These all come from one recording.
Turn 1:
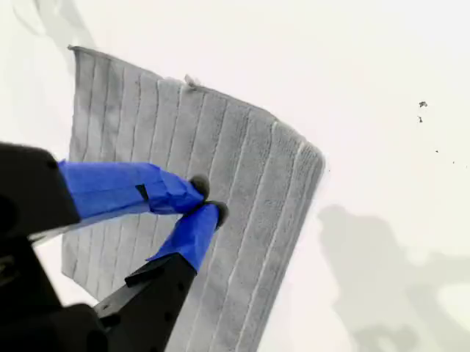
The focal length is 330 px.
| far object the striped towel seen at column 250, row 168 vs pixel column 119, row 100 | pixel column 119, row 100 |
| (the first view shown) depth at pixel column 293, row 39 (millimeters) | 229 |
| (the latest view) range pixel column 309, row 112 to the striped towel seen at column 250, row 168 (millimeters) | 63 |
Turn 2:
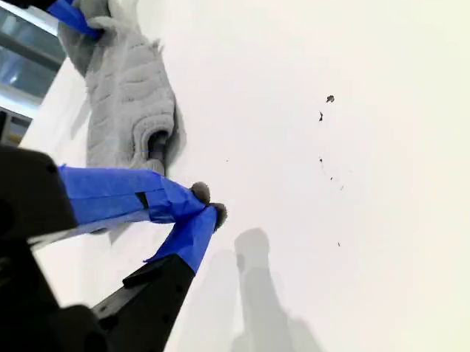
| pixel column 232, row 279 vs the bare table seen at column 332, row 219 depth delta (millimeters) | 30 |
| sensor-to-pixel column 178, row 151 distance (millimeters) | 227 |
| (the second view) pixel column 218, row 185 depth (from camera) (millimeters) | 183 |
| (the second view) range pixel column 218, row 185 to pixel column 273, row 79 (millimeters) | 64 |
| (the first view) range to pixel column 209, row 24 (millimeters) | 270 |
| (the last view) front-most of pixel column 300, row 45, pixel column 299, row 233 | pixel column 299, row 233 |
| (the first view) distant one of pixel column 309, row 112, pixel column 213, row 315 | pixel column 213, row 315 |
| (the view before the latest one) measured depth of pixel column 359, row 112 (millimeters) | 210 |
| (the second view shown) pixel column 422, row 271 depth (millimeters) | 98 |
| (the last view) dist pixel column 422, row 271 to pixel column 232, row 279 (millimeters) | 82 |
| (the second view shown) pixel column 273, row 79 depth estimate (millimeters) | 176 |
